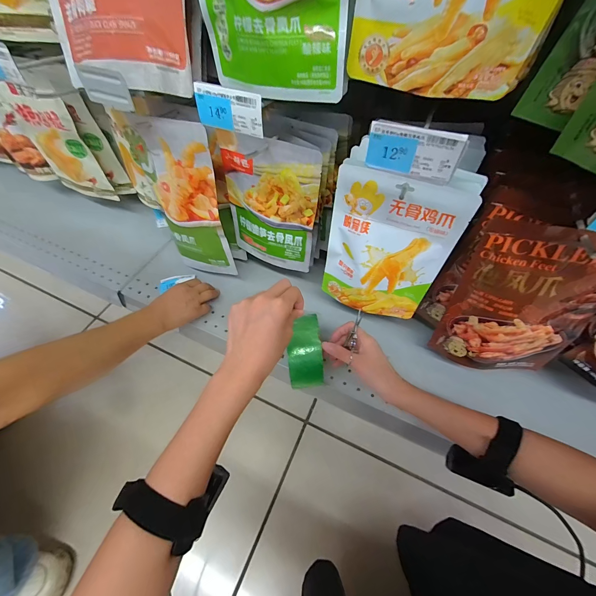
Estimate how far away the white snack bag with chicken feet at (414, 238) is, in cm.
41.2
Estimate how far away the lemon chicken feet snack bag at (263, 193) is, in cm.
48.5
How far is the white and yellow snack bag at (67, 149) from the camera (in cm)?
62.8
